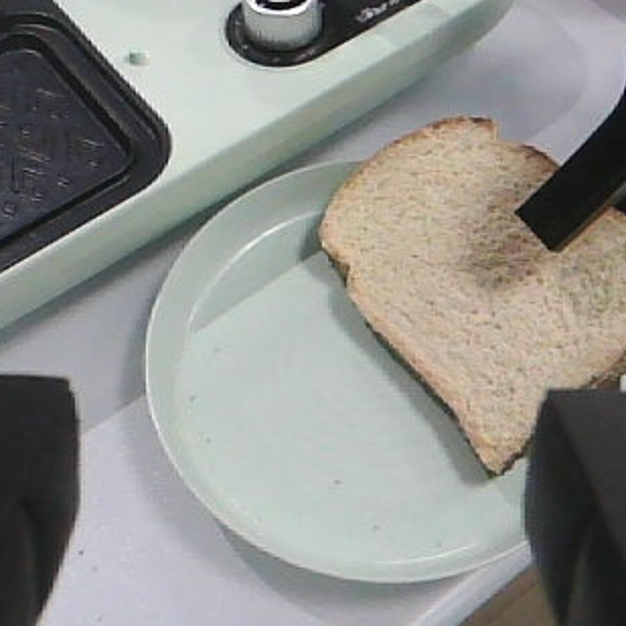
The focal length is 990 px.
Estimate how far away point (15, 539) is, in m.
0.09
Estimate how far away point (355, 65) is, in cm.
42.6
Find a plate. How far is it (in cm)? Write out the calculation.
Pixel: (296, 426)
Edges: (211, 220), (414, 580)
Span in the image = sqrt((414 - 211)^2 + (580 - 220)^2) = 413 px
Physical span: about 16.6 cm
Distance from the camera = focal length * physical span / span in the image = 990 * 16.6 / 413 = 39.8 cm
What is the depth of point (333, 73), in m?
0.42
